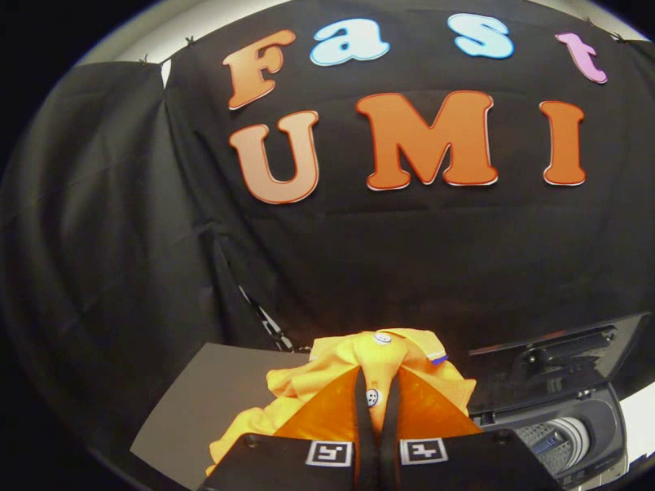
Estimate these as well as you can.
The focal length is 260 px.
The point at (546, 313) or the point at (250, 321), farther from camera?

the point at (250, 321)

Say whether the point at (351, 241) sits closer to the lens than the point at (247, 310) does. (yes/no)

yes

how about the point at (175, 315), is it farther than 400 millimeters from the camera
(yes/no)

yes

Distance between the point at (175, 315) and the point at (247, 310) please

320 millimeters

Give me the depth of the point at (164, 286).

746 millimeters

